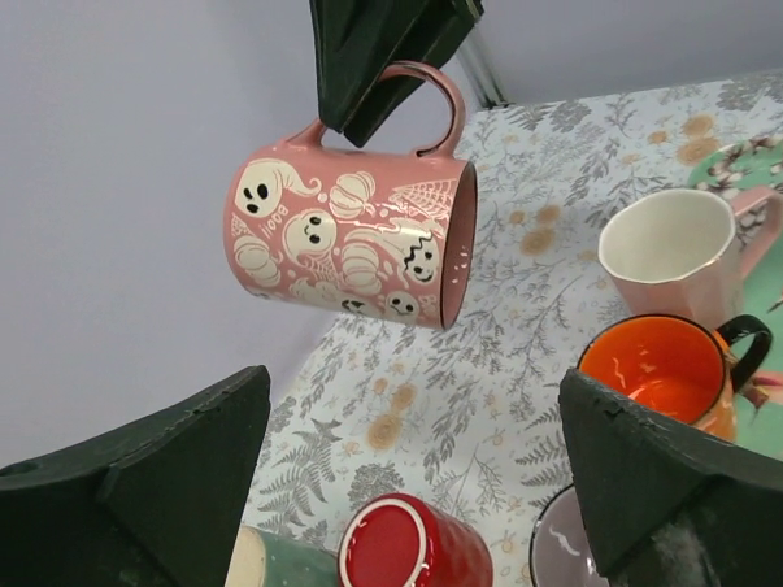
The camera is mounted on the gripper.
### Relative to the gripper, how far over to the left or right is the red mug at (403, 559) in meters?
0.007 metres to the left.

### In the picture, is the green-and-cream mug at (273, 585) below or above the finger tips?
Below.

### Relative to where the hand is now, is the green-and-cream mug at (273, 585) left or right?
Left.

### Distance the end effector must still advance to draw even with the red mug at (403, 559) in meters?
Around 0.011 metres.

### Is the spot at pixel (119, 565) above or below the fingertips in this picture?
Below.

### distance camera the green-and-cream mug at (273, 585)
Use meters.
Around 0.316 metres.

